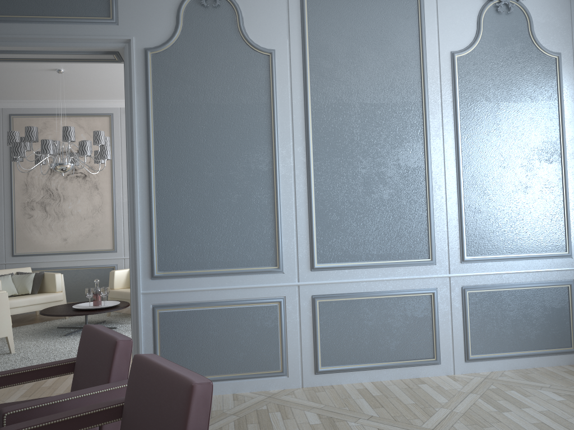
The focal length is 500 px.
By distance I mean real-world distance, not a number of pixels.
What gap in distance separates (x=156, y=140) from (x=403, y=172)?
1.62 meters

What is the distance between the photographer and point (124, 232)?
657cm

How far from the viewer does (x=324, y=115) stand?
10.7 ft

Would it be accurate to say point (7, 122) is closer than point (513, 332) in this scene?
No

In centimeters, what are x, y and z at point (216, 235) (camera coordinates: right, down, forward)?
(-44, 19, 313)

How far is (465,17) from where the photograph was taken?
341 cm

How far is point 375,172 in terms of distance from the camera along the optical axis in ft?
10.8

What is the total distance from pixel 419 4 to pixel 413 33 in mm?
205

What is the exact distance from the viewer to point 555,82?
11.5ft

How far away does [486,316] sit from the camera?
132 inches

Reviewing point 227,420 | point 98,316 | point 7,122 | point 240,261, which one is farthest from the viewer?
point 7,122

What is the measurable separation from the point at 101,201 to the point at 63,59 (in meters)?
3.54

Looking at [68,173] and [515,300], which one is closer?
[515,300]

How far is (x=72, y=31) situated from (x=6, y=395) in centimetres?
237

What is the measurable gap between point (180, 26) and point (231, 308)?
181 centimetres

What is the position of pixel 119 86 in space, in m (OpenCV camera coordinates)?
(-1.99, -1.43, 5.91)

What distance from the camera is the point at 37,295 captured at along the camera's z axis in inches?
221

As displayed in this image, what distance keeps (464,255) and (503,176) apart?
613 millimetres

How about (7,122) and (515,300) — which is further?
(7,122)

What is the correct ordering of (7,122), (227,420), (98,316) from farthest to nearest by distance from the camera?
(7,122)
(98,316)
(227,420)

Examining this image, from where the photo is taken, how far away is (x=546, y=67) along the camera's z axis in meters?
3.49

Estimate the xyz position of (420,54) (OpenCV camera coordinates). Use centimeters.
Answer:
(90, -103, 337)

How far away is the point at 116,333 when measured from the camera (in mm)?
2085
